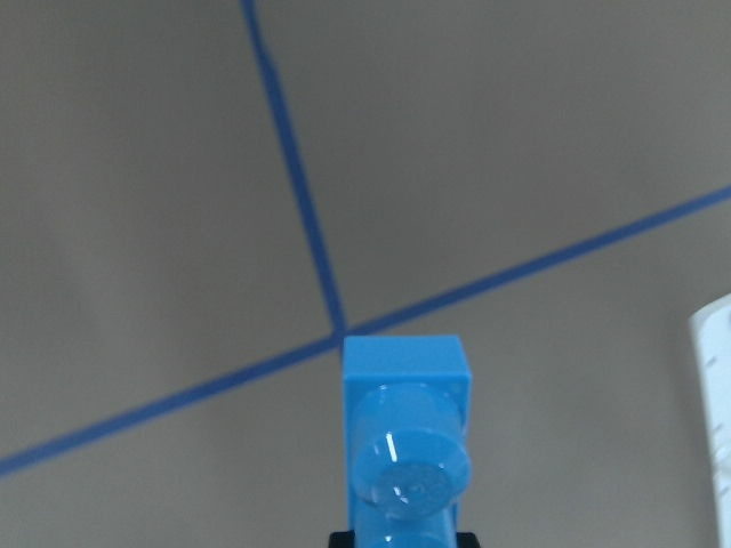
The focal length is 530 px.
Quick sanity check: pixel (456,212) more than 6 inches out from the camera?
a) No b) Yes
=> b)
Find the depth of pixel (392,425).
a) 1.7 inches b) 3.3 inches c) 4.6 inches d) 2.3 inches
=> c)
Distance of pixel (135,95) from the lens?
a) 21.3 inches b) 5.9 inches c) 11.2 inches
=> c)
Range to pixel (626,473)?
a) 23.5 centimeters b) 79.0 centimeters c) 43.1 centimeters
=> c)
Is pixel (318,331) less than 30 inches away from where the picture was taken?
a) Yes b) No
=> a)
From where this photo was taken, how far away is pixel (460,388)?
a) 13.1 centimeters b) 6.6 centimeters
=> a)
